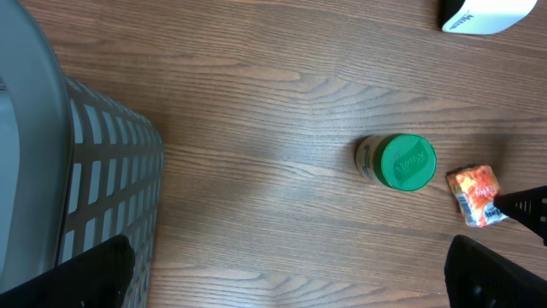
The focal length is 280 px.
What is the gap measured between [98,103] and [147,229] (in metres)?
0.178

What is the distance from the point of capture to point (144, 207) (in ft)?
0.928

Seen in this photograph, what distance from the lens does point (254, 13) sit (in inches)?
14.67

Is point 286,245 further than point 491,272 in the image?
Yes

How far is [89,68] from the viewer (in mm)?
364

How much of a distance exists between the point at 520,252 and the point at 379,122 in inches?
11.57

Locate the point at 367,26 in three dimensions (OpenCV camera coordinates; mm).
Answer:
(128, -177, 382)

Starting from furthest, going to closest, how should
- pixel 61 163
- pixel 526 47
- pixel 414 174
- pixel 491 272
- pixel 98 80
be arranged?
pixel 526 47 → pixel 98 80 → pixel 414 174 → pixel 61 163 → pixel 491 272

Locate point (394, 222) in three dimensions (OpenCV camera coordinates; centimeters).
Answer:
(17.3, 9.7, 40.0)

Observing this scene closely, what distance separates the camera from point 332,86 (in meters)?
0.384

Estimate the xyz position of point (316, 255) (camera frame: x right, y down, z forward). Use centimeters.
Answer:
(6.0, 14.3, 39.6)

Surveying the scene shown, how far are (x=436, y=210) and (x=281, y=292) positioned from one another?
25.4cm

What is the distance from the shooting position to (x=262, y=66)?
37.7cm

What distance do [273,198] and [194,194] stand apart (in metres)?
0.109

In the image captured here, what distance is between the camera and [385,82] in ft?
1.272

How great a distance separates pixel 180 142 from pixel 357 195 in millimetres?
257

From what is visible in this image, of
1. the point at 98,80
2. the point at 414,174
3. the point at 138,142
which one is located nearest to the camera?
the point at 138,142

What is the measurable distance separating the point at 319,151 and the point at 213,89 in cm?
16.7

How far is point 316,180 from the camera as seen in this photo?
0.390 m

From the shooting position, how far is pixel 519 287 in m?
0.064

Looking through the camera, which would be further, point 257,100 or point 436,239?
point 436,239

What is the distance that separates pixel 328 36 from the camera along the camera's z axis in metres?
0.380
